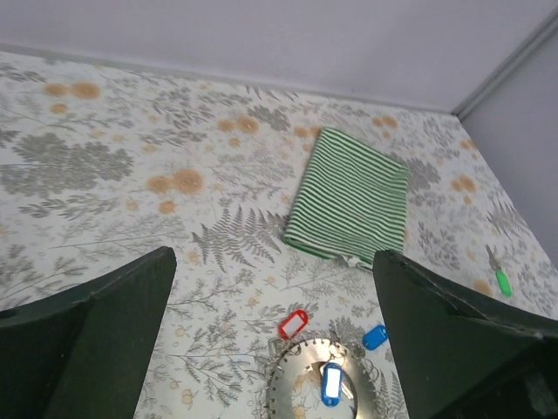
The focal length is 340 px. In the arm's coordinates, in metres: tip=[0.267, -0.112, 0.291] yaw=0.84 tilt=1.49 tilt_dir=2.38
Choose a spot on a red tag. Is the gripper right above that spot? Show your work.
Red tag: pixel (297, 320)
Where the gripper would land: (186, 370)
Gap right in the picture: about 0.131 m
Gap up in the picture: about 0.068 m
Picture right, in the arm's axes = (cos(yaw), sin(yaw)) = (cos(0.84), sin(0.84)) = (0.667, 0.745)
Picture up, in the arm's axes = (-sin(yaw), cos(yaw)) = (-0.745, 0.667)
Move = gap right * picture right + gap up * picture up = 0.131 * (0.667, 0.745) + 0.068 * (-0.745, 0.667) = (0.037, 0.143) m
New position = tip + move = (0.267, -0.112) + (0.037, 0.143) = (0.304, 0.031) m
Length of the move = sqrt(0.037^2 + 0.143^2) = 0.148 m
Lined up (within 0.02 m)? 0.148 >= 0.02, so no
